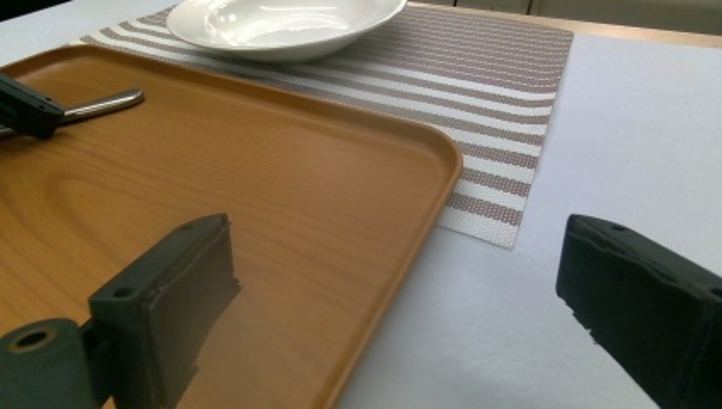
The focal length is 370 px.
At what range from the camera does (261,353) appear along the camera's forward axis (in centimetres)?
13.8

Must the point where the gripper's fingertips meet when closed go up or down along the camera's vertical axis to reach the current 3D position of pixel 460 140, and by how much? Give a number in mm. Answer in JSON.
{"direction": "up", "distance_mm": 46}

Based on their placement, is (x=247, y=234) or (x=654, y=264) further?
(x=247, y=234)

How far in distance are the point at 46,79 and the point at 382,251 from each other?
0.330 m

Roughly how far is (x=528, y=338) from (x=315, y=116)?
17.4 cm

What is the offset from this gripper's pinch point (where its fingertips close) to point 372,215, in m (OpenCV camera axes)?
(-0.003, -0.001, 0.071)

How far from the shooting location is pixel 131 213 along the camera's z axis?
0.189m

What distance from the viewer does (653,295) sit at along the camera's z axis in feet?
0.234

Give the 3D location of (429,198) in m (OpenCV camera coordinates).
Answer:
(0.035, -0.003, 0.189)

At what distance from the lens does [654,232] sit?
0.572 feet

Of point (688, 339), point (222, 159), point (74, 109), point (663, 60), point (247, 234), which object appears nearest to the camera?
point (688, 339)

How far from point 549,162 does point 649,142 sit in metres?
0.068

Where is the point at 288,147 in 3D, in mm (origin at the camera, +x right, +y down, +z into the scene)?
(-43, -34, 223)

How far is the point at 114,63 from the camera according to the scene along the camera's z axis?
1.039 ft

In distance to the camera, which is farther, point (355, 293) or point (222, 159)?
point (222, 159)

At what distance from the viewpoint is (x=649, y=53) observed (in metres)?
0.300

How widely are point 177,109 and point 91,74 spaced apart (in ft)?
0.388

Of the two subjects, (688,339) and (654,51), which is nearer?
(688,339)

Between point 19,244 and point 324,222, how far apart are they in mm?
148

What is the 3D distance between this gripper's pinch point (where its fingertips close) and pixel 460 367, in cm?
6.5

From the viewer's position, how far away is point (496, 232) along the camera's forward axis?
178mm

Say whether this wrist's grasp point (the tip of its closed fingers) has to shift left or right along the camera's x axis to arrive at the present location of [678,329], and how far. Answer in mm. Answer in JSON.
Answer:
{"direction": "right", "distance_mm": 49}

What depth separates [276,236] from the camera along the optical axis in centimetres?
17.6

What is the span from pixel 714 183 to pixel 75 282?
31.8 cm

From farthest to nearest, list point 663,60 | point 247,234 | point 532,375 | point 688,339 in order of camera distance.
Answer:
1. point 663,60
2. point 247,234
3. point 532,375
4. point 688,339

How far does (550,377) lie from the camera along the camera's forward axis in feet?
0.433

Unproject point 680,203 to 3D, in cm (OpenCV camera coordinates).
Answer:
(16.2, 0.0, 18.7)
